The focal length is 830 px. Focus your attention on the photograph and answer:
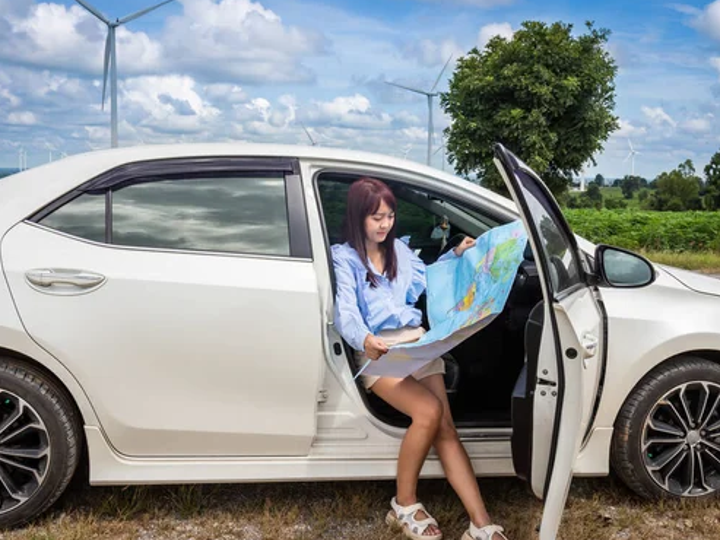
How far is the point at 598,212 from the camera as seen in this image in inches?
1091

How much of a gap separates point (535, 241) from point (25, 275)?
1976mm

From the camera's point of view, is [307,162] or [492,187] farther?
[492,187]

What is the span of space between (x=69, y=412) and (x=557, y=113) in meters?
50.5

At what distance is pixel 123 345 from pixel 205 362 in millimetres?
327

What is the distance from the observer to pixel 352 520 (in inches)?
142

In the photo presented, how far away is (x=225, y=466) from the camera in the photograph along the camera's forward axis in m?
3.45

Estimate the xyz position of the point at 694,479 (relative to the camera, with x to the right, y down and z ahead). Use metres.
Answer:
(1.55, 0.97, 3.82)

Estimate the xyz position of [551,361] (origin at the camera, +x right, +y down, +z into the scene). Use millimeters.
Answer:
(692, 330, 2983)

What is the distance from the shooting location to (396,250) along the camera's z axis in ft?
11.6

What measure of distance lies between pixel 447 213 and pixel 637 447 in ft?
4.42

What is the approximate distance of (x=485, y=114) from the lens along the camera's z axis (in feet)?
172

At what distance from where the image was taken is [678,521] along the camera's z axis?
12.0 feet

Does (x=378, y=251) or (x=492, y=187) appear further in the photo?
(x=492, y=187)

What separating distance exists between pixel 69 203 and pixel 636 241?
21.6 meters

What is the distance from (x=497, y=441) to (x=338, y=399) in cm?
74

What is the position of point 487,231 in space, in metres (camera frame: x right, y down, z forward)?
(0.57, -0.17, 3.68)

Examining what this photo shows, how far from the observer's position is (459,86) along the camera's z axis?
177 feet

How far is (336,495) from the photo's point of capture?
12.6 feet

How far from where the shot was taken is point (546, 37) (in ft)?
170

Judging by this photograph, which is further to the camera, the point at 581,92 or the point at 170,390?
the point at 581,92
